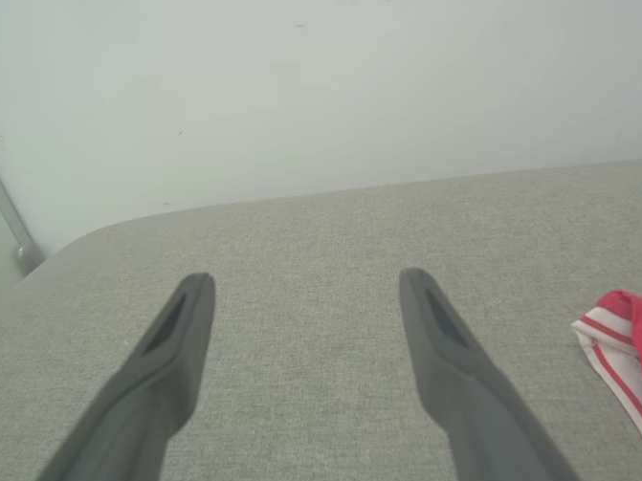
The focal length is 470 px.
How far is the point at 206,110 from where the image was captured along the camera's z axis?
0.705 metres

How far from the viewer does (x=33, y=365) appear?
1.102ft

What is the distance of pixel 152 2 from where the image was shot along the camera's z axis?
0.636 m

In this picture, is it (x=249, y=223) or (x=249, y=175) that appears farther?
(x=249, y=175)

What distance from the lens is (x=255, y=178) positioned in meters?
0.751

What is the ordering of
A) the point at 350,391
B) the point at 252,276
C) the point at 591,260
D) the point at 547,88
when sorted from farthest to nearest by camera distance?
the point at 547,88
the point at 252,276
the point at 591,260
the point at 350,391

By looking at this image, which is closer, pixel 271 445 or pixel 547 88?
pixel 271 445

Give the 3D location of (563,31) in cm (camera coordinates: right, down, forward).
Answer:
(30.7, -26.6, 58.7)

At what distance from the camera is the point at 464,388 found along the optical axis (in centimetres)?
7.3

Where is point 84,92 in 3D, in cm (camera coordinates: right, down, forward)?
(-35.7, -22.5, 71.5)

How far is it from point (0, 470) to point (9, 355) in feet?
0.403

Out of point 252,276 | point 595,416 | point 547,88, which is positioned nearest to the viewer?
point 595,416

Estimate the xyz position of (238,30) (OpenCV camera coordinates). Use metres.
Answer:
(-0.111, -0.285, 0.640)

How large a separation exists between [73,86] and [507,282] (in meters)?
0.692

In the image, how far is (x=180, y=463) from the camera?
0.239 meters

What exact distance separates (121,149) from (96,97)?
0.086 m

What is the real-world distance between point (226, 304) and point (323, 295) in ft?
0.242

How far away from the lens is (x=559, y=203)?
0.398 m

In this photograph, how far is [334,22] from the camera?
61.9cm

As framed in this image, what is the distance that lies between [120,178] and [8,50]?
0.240 metres

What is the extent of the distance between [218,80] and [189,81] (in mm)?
43

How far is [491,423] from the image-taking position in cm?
6.7
